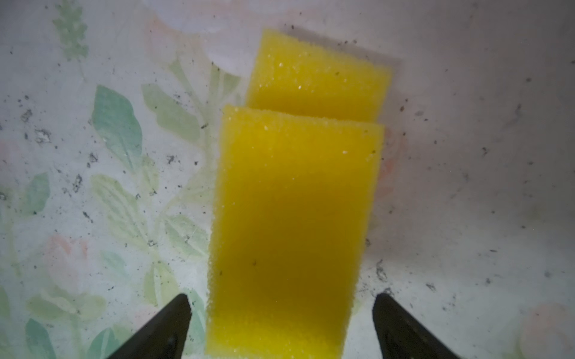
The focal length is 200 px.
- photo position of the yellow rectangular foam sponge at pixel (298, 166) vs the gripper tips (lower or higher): higher
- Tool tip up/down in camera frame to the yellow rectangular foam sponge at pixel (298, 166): up
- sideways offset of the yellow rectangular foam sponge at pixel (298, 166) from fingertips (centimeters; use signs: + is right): +0.6
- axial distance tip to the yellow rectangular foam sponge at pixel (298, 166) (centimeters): 1.7
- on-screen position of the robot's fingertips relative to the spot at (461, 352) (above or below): above
